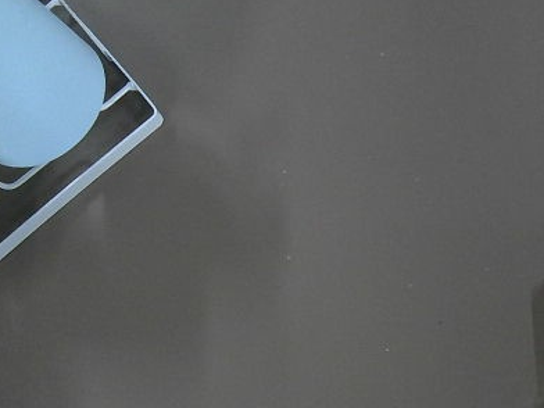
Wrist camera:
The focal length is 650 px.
Quick one: depth of point (x=415, y=57) in millimetres? Digits only.
Answer: 397
Quick one: depth of the cup rack at (x=90, y=186) in millimetres? Digits only.
Answer: 402
Quick one: depth of point (x=279, y=218) in millimetres? Digits only.
Answer: 383
Quick one: depth of point (x=97, y=294) in millimetres? Digits only.
Answer: 385
Quick one: depth of point (x=412, y=57) in millimetres? Digits only.
Answer: 397
